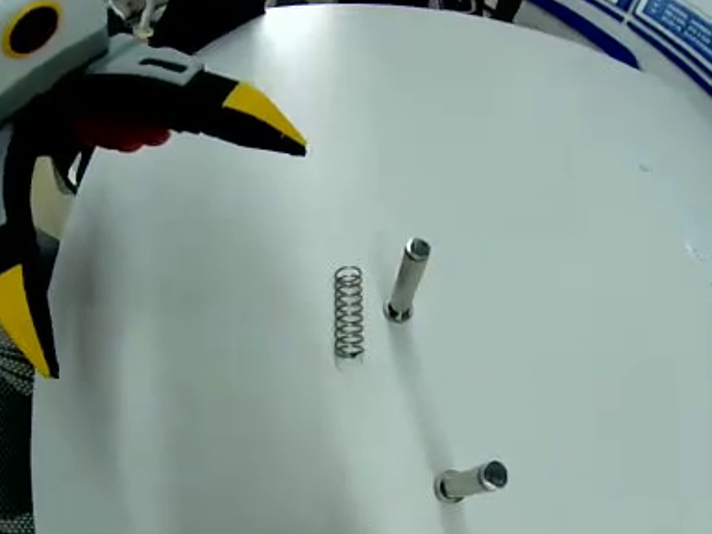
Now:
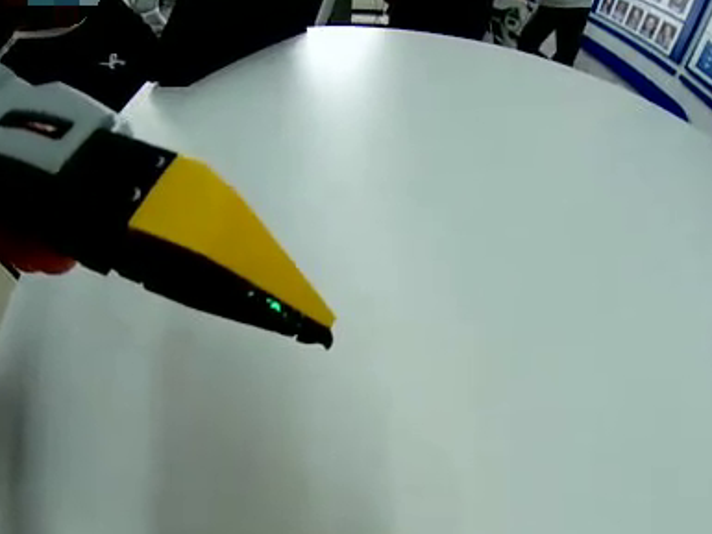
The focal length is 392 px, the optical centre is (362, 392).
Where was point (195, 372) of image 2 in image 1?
[220, 209]
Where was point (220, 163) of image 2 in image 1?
hidden
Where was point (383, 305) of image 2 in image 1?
[330, 168]
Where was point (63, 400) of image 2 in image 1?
[129, 240]
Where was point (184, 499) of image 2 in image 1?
[217, 267]
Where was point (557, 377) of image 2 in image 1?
[443, 197]
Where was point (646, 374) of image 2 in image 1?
[516, 198]
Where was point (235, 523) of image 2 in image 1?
[249, 273]
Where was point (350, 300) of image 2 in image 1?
[310, 167]
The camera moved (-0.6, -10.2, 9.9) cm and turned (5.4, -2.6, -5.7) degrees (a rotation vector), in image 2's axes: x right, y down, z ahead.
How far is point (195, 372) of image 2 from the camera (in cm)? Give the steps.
In image 1: (220, 209)
Lens distortion: too large to triangulate
Depth by eye ≈ 14.9 cm
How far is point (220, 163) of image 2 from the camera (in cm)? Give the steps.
In image 1: hidden, so can't triangulate
Depth by eye ≈ 20.3 cm
